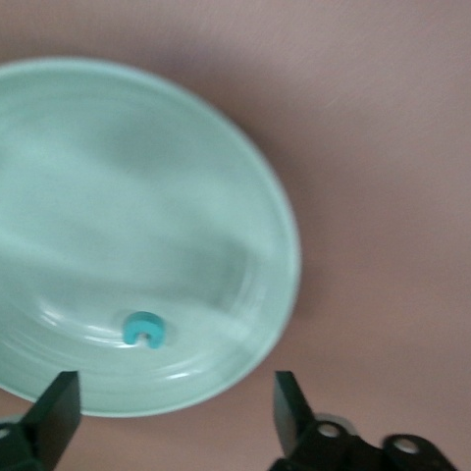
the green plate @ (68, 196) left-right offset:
5cm left.
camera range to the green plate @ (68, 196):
19cm.
